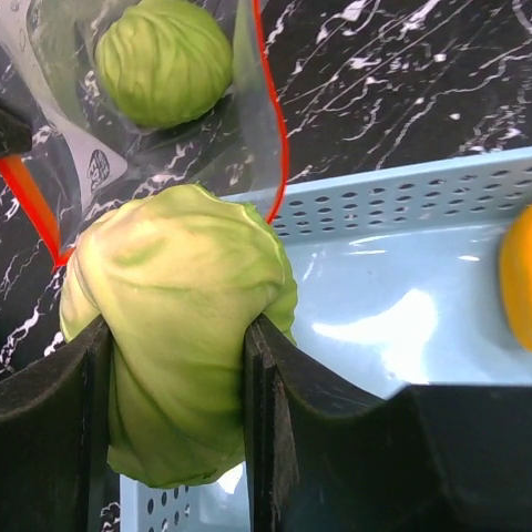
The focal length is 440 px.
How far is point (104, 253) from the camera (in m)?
0.13
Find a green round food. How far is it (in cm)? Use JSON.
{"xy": [164, 55], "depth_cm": 30.3}
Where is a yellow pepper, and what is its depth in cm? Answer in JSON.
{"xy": [531, 252], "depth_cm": 21.6}
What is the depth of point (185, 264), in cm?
12.3
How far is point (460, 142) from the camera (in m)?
0.30
